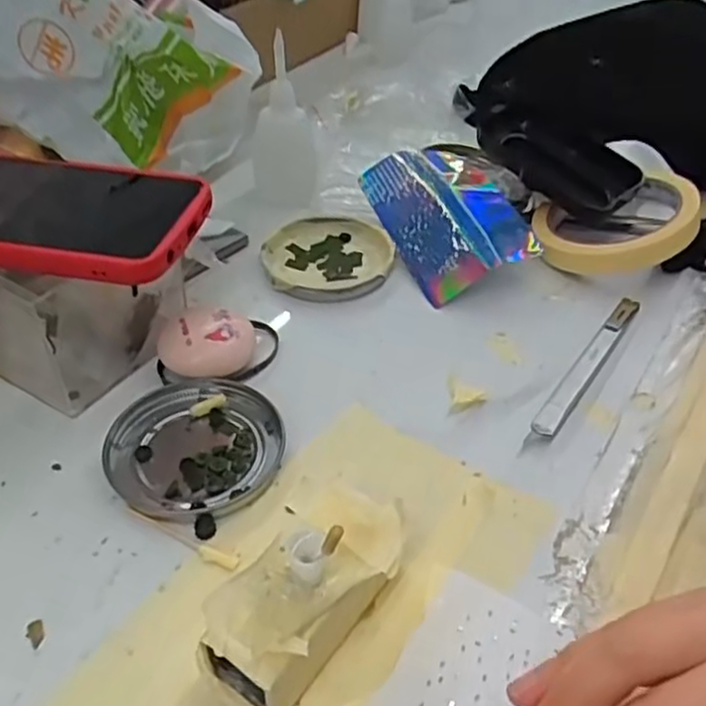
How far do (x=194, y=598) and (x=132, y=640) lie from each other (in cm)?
2.6

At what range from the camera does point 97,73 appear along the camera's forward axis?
421 millimetres

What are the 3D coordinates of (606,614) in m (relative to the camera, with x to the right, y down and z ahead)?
(0.097, 0.101, 0.274)

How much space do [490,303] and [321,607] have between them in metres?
0.222

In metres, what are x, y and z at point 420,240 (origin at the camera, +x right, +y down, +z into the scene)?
(0.041, -0.069, 0.435)

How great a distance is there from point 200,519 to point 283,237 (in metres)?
0.217

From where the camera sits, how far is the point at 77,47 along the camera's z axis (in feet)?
1.359

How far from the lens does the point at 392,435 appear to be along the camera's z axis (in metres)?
0.339

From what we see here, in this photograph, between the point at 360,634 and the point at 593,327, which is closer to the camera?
the point at 360,634

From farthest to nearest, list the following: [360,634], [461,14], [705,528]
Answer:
[461,14], [705,528], [360,634]

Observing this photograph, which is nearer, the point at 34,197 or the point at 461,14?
the point at 34,197

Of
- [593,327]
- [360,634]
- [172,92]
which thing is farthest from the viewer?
[172,92]

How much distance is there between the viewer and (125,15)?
408 millimetres

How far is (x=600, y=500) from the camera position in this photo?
0.313 m

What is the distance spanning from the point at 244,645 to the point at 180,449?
4.89 inches

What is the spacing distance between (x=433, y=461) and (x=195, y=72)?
0.290 meters

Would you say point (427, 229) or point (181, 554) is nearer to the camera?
point (181, 554)

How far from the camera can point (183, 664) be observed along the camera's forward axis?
0.835ft

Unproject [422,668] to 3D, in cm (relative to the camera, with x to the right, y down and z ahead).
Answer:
(2.5, 11.3, 25.5)

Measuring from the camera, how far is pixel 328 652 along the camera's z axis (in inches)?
10.22

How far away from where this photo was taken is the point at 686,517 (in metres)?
0.303

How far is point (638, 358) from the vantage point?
15.04 inches

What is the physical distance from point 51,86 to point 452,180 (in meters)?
0.252
